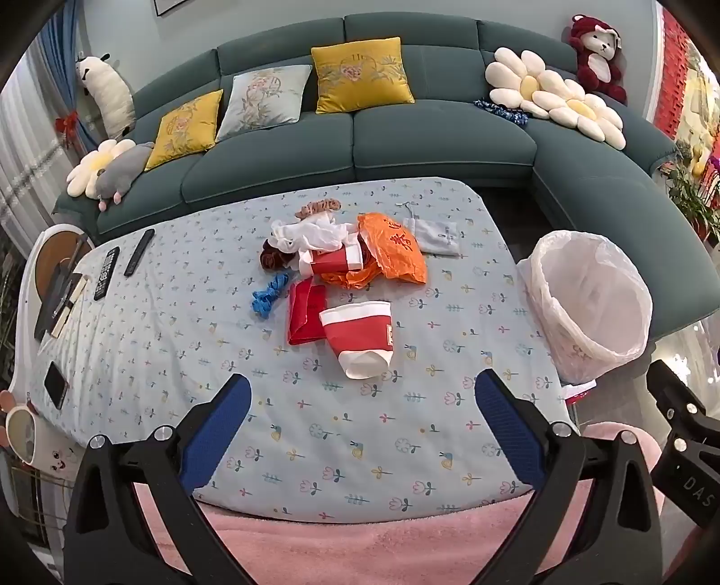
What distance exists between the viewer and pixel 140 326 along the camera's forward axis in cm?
39.6

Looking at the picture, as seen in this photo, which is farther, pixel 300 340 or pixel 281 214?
pixel 281 214

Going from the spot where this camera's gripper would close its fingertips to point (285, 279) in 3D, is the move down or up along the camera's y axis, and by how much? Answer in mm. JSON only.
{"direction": "up", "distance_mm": 55}

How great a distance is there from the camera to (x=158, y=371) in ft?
1.12

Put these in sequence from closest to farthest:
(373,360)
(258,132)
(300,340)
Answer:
(373,360) < (300,340) < (258,132)

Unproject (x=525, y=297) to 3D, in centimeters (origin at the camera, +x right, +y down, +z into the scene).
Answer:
(24.0, 0.7, 35.3)

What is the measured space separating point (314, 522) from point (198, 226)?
61.6 centimetres

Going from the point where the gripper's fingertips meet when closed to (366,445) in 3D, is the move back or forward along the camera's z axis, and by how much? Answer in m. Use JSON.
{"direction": "forward", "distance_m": 0.138}

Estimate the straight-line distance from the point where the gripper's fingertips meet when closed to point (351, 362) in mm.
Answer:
165

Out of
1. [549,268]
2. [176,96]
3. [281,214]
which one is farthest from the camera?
[176,96]

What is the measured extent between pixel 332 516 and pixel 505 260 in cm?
42.6

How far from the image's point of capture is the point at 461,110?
0.91 metres

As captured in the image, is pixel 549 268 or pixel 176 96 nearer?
pixel 549 268

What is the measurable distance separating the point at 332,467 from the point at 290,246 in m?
0.30

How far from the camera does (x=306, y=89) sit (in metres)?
1.04

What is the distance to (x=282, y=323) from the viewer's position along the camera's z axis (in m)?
0.37

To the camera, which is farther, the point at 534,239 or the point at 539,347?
the point at 534,239

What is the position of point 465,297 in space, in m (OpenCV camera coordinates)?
(0.146, 0.007, 0.367)

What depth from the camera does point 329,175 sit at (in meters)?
0.90

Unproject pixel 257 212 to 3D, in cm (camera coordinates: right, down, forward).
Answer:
(-22.2, -17.2, 54.9)

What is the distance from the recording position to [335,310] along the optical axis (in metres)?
0.34

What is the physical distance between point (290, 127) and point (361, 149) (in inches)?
14.05

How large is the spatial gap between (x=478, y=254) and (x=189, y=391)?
48.1 cm

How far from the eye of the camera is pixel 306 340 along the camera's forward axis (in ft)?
1.15

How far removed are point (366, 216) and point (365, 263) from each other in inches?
2.93

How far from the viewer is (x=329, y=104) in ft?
3.33

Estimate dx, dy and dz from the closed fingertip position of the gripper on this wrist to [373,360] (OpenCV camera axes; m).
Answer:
(0.014, 0.038, 0.162)
